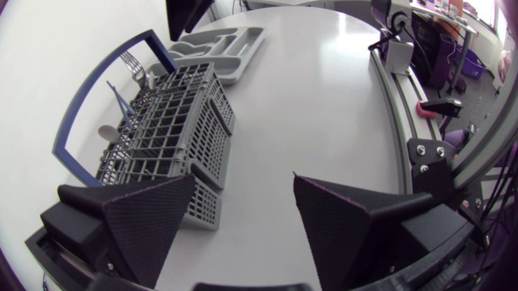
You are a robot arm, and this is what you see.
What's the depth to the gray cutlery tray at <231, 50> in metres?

0.458

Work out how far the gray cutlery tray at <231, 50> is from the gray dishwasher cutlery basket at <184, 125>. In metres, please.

0.349

